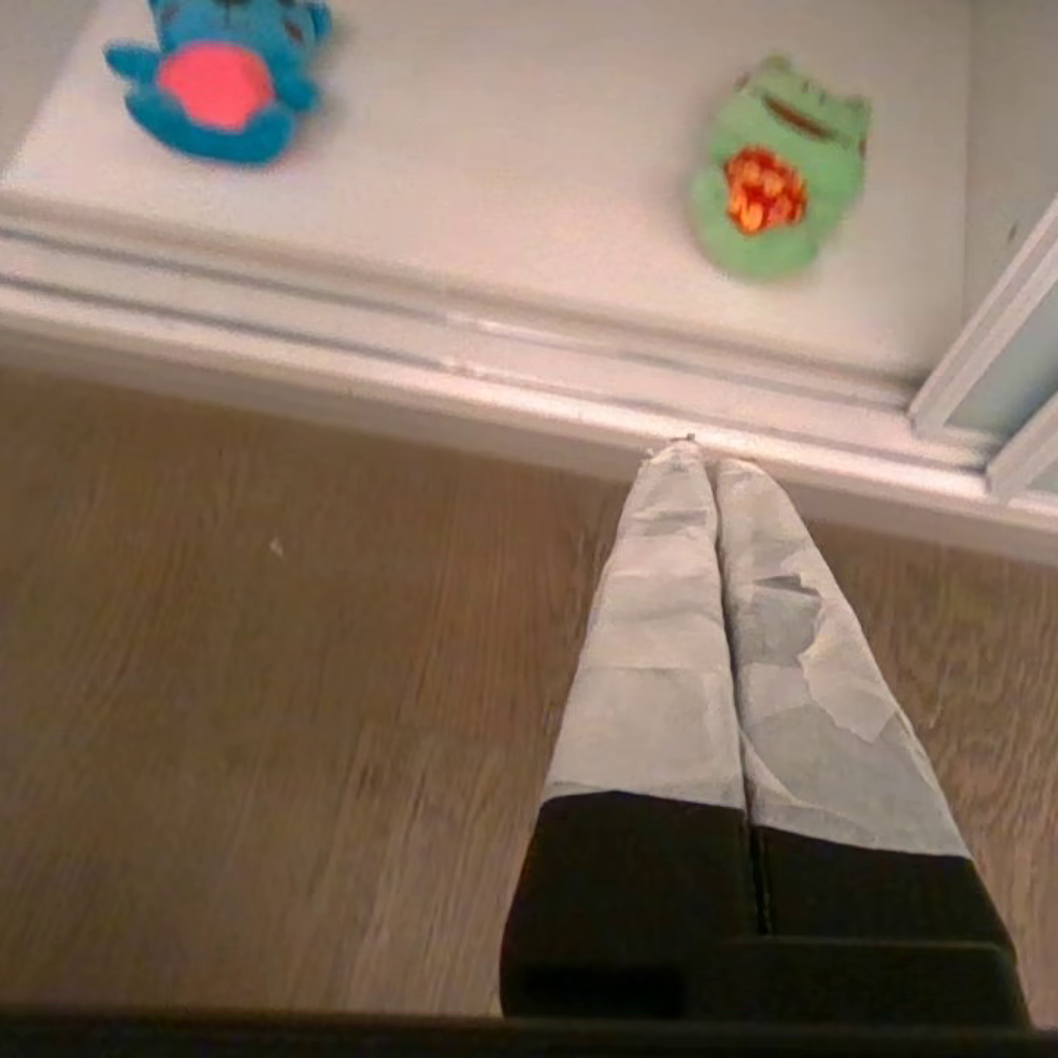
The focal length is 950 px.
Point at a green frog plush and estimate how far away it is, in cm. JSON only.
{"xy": [781, 166], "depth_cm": 71.9}
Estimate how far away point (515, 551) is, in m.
0.75
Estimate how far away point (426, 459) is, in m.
0.78
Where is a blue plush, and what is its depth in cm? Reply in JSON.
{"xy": [265, 46], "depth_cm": 72.6}
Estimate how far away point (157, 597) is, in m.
0.71
